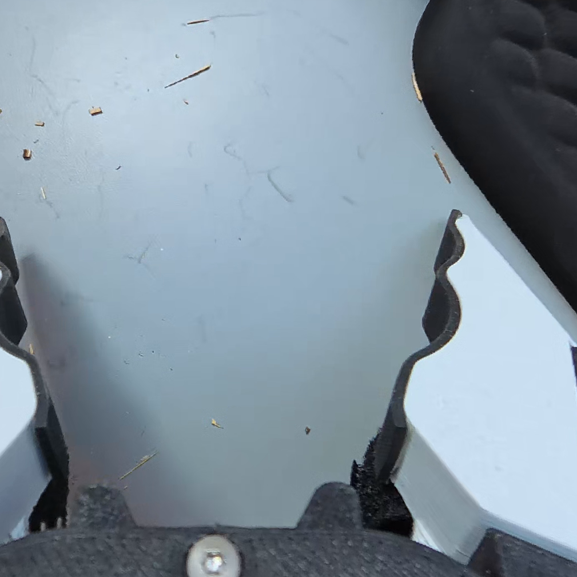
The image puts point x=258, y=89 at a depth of six inches.
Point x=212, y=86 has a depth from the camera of six inches.
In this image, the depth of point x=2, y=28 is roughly six inches.
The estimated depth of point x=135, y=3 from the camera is six inches.
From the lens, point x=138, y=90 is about six inches away.
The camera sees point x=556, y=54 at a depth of six inches.
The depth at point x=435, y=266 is five inches.
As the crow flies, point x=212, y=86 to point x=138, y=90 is one inch.
